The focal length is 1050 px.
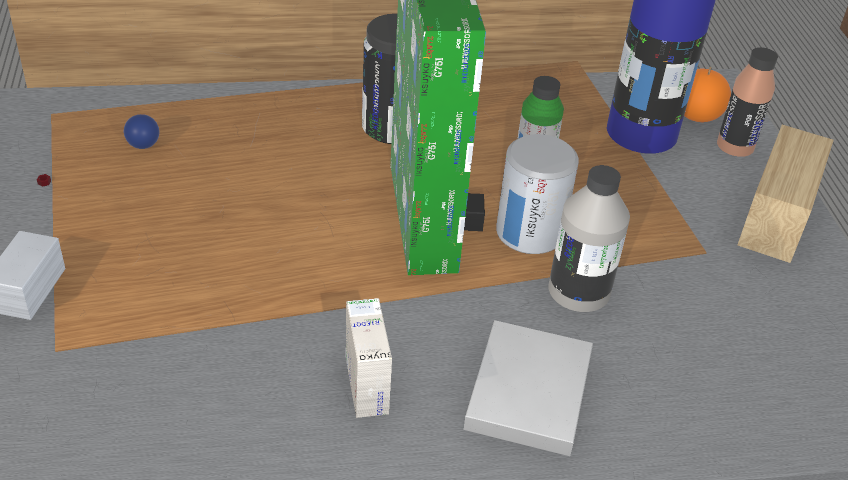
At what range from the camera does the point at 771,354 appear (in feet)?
3.405

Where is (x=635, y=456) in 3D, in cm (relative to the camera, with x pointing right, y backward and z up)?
(18.8, -93.6, -19.3)

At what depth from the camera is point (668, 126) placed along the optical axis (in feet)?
4.090

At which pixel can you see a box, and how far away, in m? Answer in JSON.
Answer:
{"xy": [368, 357], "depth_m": 0.902}

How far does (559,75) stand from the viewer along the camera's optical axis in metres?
1.385

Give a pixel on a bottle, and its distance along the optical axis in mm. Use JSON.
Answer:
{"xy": [589, 243], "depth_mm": 1002}

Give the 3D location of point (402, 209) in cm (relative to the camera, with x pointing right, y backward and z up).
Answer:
(-2.3, -111.2, 3.2)

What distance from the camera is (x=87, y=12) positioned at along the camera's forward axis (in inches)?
60.17

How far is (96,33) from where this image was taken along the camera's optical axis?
1.553 m

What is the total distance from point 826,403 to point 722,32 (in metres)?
1.958

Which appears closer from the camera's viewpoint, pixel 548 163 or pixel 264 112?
pixel 548 163

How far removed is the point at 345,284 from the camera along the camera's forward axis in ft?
3.521

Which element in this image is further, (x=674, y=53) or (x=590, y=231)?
(x=674, y=53)

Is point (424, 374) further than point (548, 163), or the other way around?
point (548, 163)

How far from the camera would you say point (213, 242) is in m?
1.108

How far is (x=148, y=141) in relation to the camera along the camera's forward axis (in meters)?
1.199

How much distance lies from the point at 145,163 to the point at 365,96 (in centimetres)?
26.3

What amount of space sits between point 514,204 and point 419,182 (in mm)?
128

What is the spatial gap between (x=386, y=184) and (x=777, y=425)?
1.613 feet
